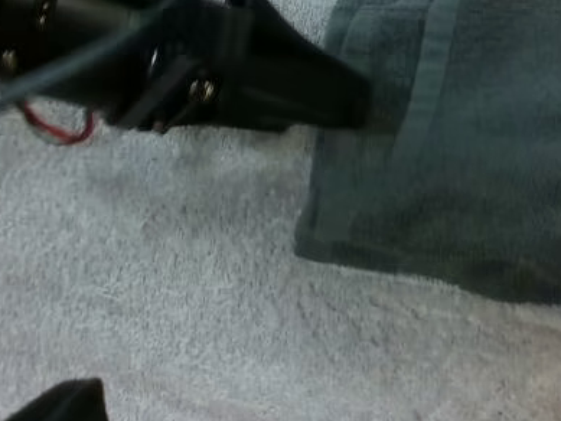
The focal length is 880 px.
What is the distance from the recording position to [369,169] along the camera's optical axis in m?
0.425

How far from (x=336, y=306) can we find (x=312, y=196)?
0.188 ft

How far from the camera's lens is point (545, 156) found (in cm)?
37.2

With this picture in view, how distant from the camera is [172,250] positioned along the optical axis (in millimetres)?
463

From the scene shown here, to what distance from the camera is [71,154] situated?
1.643ft

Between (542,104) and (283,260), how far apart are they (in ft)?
0.481

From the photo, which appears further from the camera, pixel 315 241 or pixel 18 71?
pixel 315 241

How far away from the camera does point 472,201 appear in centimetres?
38.5

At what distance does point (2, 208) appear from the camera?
0.507m

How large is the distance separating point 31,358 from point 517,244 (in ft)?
0.856

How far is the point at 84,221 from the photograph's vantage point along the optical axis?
1.597 ft

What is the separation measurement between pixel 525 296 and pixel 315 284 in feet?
0.340

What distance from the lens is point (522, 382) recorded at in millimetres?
377

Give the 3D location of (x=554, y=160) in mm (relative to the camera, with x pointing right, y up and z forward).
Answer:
(117, 21, 370)

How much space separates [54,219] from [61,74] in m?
0.196

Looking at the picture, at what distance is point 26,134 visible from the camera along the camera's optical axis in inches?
20.28

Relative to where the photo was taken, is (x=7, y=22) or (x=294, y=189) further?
(x=294, y=189)

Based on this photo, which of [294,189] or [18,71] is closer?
[18,71]

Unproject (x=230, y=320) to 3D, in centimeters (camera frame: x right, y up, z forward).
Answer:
(-2.5, -5.5, 44.0)

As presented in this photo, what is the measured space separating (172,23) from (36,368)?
0.230 metres

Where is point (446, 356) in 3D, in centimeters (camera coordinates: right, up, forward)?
(7.5, -6.7, 39.4)
